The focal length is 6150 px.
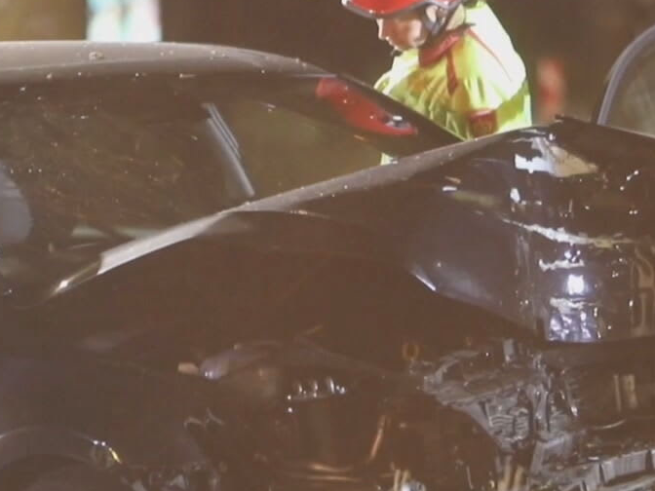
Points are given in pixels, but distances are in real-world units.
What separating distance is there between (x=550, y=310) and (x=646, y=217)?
829 millimetres

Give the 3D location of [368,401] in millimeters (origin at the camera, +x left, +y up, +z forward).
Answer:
(-83, -312, 12293)

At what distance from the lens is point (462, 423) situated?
12.4 m

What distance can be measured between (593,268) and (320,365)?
3.49 feet

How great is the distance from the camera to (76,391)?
12503mm

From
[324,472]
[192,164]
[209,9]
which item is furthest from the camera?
[209,9]

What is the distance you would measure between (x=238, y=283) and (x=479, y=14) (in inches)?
185

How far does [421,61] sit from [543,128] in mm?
3601

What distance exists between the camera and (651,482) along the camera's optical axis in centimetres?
1312

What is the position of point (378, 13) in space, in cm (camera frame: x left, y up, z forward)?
(-14, 65, 1727)

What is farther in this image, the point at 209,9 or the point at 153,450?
the point at 209,9

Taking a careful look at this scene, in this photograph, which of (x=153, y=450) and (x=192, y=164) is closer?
(x=153, y=450)

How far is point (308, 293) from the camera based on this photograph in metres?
12.7

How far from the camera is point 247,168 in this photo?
596 inches

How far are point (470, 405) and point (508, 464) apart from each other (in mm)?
146

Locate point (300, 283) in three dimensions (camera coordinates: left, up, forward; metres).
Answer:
(0.06, -0.08, 12.73)

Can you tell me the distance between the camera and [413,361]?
1252cm

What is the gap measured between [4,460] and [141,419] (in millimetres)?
549

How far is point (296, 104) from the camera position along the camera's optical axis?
15.5 meters

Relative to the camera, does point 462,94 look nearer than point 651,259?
No

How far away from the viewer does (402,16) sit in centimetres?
1731

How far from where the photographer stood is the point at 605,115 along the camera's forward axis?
16080 millimetres

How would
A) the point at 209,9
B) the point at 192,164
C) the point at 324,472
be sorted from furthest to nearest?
the point at 209,9
the point at 192,164
the point at 324,472
